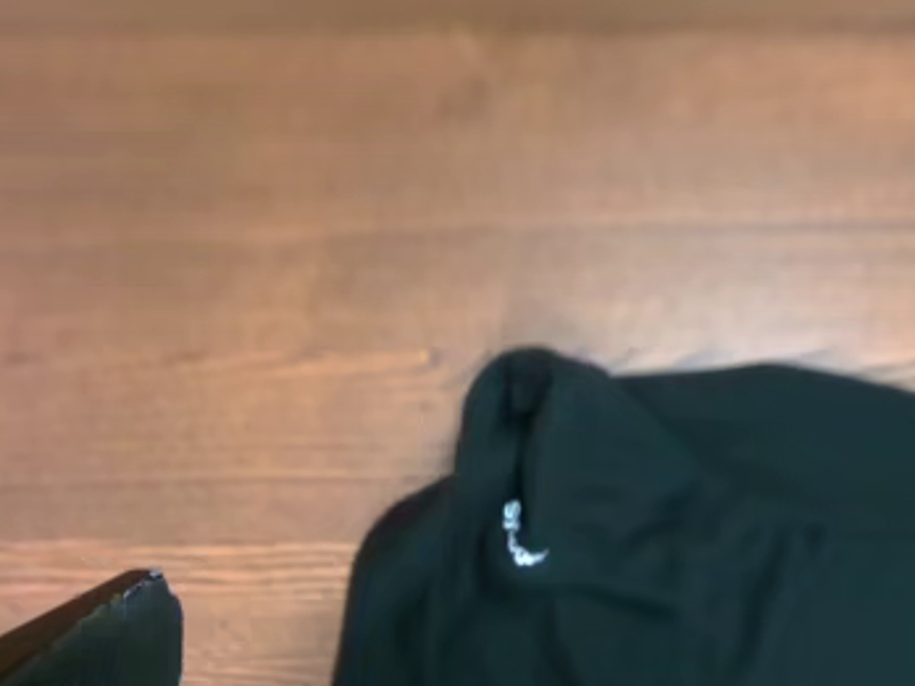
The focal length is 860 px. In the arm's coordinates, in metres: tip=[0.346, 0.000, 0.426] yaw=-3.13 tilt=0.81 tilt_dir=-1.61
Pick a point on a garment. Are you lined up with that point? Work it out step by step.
Garment: pixel (677, 603)
Going straight down, the gripper lands at: (547, 629)
Error right in the image ≈ 0.074 m
Error up in the image ≈ 0.014 m
Image right, in the arm's axes = (cos(yaw), sin(yaw)) = (cos(-3.13), sin(-3.13)) = (-1.000, -0.012)
Image up, in the arm's axes = (-sin(yaw), cos(yaw)) = (0.012, -1.000)
Move = error right × image right + error up × image up = 0.074 × (-1.000, -0.012) + 0.014 × (0.012, -1.000) = (-0.074, -0.015) m
Goal = tip + move = (0.346, 0.000) + (-0.074, -0.015) = (0.272, -0.015) m
Length of the move = √((-0.074)² + (-0.015)²) = 0.076 m
Lined up (within 0.02 m)? 0.076 ≥ 0.02, so no
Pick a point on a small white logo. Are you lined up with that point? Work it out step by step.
Small white logo: pixel (524, 555)
Going straight down, the gripper lands at: (547, 629)
Error right in the image ≈ -0.014 m
Error up in the image ≈ 0.037 m
Image right, in the arm's axes = (cos(yaw), sin(yaw)) = (cos(-3.13), sin(-3.13)) = (-1.000, -0.012)
Image up, in the arm's axes = (-sin(yaw), cos(yaw)) = (0.012, -1.000)
Move = error right × image right + error up × image up = -0.014 × (-1.000, -0.012) + 0.037 × (0.012, -1.000) = (0.014, -0.037) m
Goal = tip + move = (0.346, 0.000) + (0.014, -0.037) = (0.360, -0.037) m
Length of the move = √(0.014² + (-0.037)²) = 0.040 m
Lined up (within 0.02 m)? 0.040 ≥ 0.02, so no
